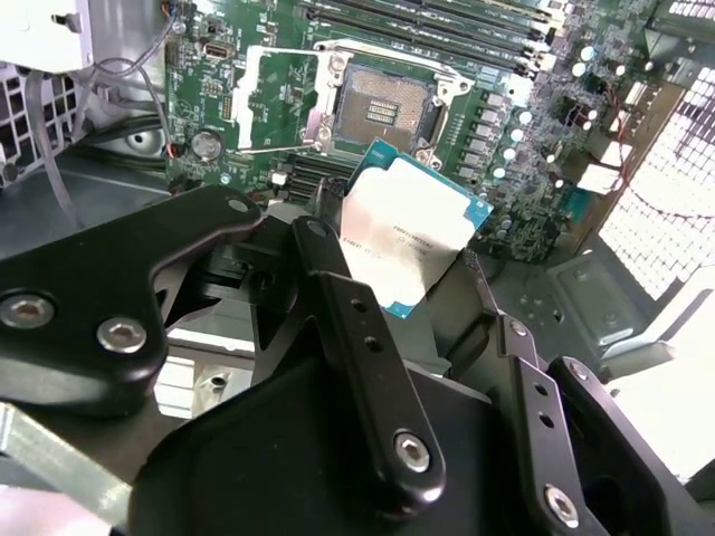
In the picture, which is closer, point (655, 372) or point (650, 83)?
point (655, 372)

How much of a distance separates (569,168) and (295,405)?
301mm

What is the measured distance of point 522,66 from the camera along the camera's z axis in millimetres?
277

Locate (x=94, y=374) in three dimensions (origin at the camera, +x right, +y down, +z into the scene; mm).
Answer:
(-35, 15, 58)

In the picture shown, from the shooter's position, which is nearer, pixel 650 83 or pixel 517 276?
pixel 650 83

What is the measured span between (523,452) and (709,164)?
23.2cm

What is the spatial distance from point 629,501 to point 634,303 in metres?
0.20

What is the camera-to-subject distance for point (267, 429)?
0.215ft

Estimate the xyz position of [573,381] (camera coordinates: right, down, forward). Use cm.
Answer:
(5.6, 3.0, 11.3)

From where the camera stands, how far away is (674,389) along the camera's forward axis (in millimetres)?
230

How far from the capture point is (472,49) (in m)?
0.27

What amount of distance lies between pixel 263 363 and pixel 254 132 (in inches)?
9.15

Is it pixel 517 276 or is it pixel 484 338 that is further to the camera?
pixel 517 276

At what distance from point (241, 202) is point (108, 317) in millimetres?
51

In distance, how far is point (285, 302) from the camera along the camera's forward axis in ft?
0.38

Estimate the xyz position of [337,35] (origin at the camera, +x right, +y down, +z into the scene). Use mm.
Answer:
(-11, -140, 269)

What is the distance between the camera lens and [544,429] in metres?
0.09

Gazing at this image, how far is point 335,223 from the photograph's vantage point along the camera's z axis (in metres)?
0.13

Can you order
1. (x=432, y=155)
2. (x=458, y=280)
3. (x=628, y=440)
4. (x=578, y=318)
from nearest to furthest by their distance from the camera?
1. (x=628, y=440)
2. (x=458, y=280)
3. (x=578, y=318)
4. (x=432, y=155)

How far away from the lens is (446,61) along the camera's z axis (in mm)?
277

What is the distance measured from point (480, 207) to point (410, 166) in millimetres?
28

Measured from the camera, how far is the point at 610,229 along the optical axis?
29.2 cm

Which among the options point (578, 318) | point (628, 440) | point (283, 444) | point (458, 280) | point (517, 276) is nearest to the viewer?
point (283, 444)
